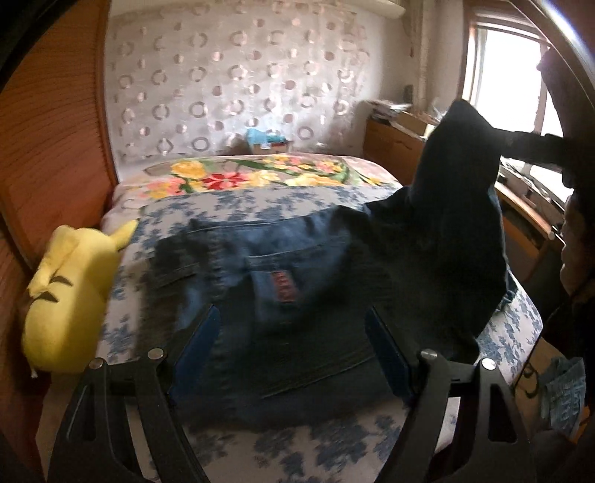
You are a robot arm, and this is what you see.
how far is the point at column 299, row 113 from the bed at pixel column 260, row 200 in real life
Just about 172.6 cm.
what is distance of the point at column 376, row 259 to the camera
I'd estimate 25.4 cm.
So how far away from us is the bed at pixel column 260, row 200 in this picture?
39.6 cm, roughly.
Straight-line distance, the point at column 364, row 214 to the jeans at pixel column 297, row 297?
The distance is about 16.0 cm.
Measure the point at column 183, row 301 to the point at column 268, row 406, straight line.
12.7 cm
the camera and the jeans at pixel column 297, row 297 less than 49 cm apart?
yes
what is distance of the point at column 268, row 406 to the camera
I'd estimate 14.4 cm.
